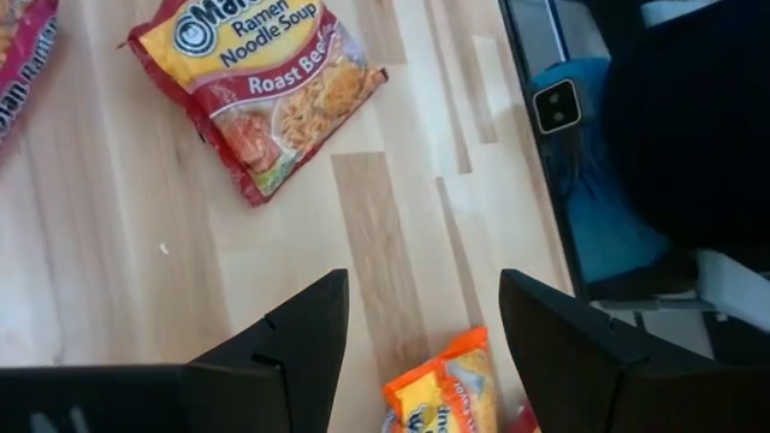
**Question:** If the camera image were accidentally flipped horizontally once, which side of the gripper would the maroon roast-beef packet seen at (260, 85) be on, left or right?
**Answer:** right

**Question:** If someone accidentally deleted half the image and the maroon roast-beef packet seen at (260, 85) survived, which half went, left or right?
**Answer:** right

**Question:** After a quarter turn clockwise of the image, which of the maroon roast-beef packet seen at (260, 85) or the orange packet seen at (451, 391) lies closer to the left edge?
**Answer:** the orange packet

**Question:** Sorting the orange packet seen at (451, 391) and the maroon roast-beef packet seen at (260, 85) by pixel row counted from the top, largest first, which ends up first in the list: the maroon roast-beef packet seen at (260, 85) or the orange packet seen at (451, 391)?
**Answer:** the orange packet

